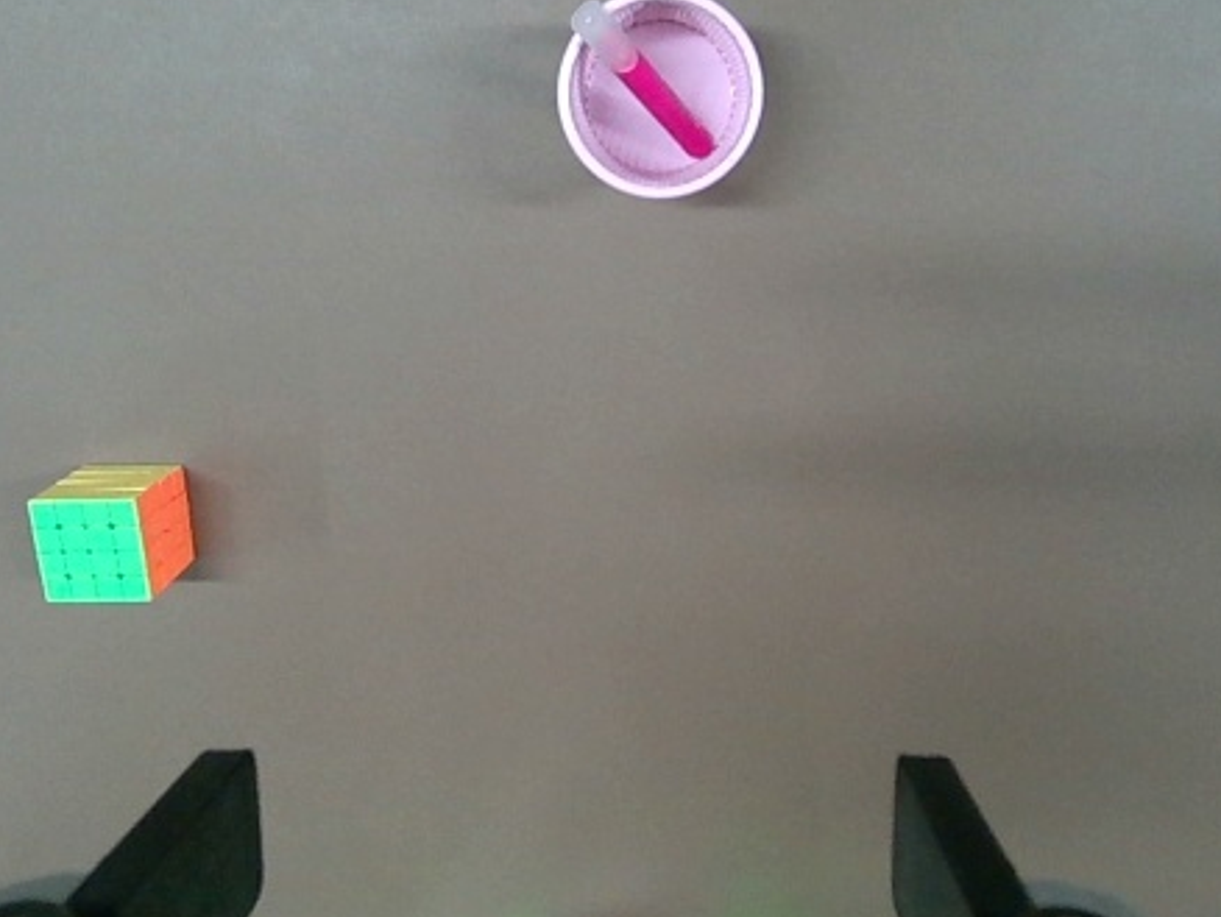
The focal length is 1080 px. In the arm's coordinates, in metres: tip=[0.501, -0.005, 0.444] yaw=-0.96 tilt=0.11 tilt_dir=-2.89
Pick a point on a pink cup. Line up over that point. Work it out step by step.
Pink cup: pixel (695, 18)
Spot straight below the gripper: (658, 369)
Error right in the image: about 0.022 m
Error up in the image: about 0.175 m
Image right, in the arm's axes = (cos(yaw), sin(yaw)) = (cos(-0.96), sin(-0.96)) = (0.574, -0.819)
Image up, in the arm's axes = (-sin(yaw), cos(yaw)) = (0.819, 0.574)
Move = error right * image right + error up * image up = 0.022 * (0.574, -0.819) + 0.175 * (0.819, 0.574) = (0.156, 0.082) m
New position = tip + move = (0.501, -0.005) + (0.156, 0.082) = (0.657, 0.077) m
Length of the move = sqrt(0.156^2 + 0.082^2) = 0.176 m
Lined up already (within 0.02 m)? 0.176 >= 0.02, so no
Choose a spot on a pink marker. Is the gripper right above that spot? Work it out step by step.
Pink marker: pixel (595, 23)
Spot straight below the gripper: (658, 369)
Error right in the image: about -0.021 m
Error up in the image: about 0.166 m
Image right, in the arm's axes = (cos(yaw), sin(yaw)) = (cos(-0.96), sin(-0.96)) = (0.574, -0.819)
Image up, in the arm's axes = (-sin(yaw), cos(yaw)) = (0.819, 0.574)
Move = error right * image right + error up * image up = -0.021 * (0.574, -0.819) + 0.166 * (0.819, 0.574) = (0.124, 0.112) m
New position = tip + move = (0.501, -0.005) + (0.124, 0.112) = (0.625, 0.107) m
Length of the move = sqrt(0.124^2 + 0.112^2) = 0.167 m
Lined up (within 0.02 m)? 0.167 >= 0.02, so no
